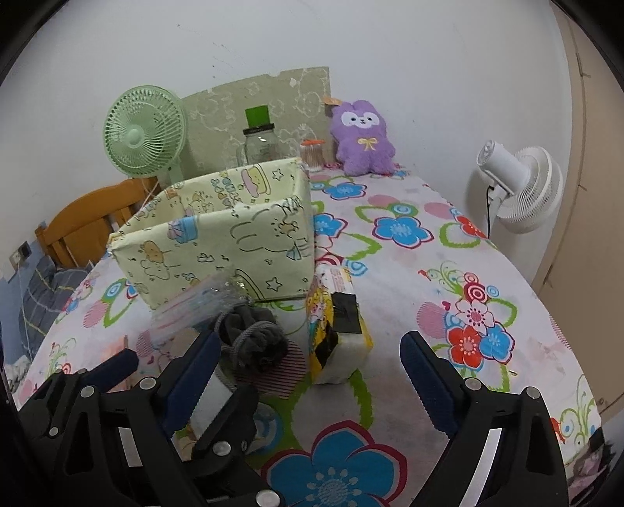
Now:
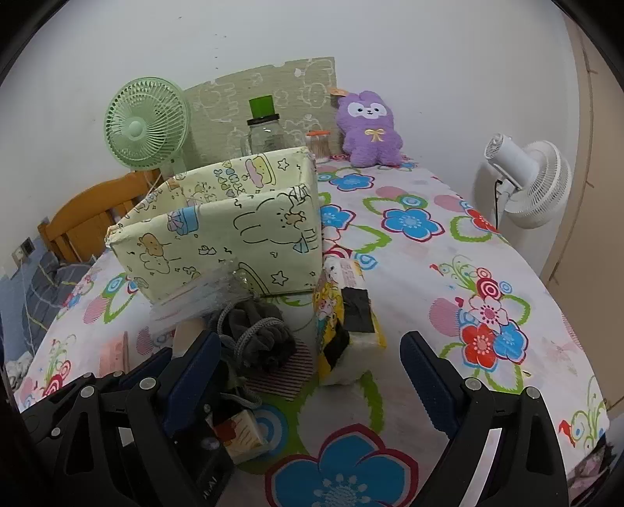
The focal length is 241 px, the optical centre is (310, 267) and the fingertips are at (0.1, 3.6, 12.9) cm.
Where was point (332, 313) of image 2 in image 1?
[322, 316]
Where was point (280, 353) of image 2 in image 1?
[273, 355]
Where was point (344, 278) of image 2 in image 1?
[334, 284]
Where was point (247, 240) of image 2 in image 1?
[243, 248]
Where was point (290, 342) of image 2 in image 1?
[282, 343]
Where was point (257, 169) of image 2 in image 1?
[253, 179]
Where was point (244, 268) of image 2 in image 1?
[241, 274]
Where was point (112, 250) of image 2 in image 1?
[113, 256]
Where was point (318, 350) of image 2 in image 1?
[310, 351]
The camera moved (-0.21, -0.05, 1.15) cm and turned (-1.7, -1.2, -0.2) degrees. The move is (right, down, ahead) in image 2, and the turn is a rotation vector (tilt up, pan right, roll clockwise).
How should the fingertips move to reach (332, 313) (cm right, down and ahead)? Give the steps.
Same point in image 1: (322, 316)
Lens distortion: small
Without the rotation = (322, 316) rotated by (1.7, 1.2, 0.2) degrees = (327, 309)
Disparity in x = 327 - 332 = -5 px, too small to triangulate
Depth ≈ 14.2 cm
Right of the camera = (x - centre x) · depth / focal length = (332 - 310) · 14.2 / 241 = 1.3 cm
Down from the camera = (y - centre y) · depth / focal length = (313 - 267) · 14.2 / 241 = 2.7 cm
Offset = (right, down, depth) - fingertips = (1.3, 2.7, 14.2) - (0.1, 3.6, 12.9) = (1.2, -0.9, 1.3) cm
Would closing now pinch that exact spot? maybe
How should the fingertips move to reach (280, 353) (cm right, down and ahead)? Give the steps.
Same point in image 1: (273, 355)
Lens distortion: small
Without the rotation = (273, 355) rotated by (1.7, 1.2, 0.2) degrees = (278, 347)
Disparity in y = 347 - 353 = -6 px, too small to triangulate
Depth ≈ 14.4 cm
Right of the camera ≈ -1.9 cm
Down from the camera ≈ 5.5 cm
Offset = (right, down, depth) - fingertips = (-1.9, 5.5, 14.4) - (0.1, 3.6, 12.9) = (-2.0, 1.9, 1.5) cm
Would closing now pinch that exact spot? no
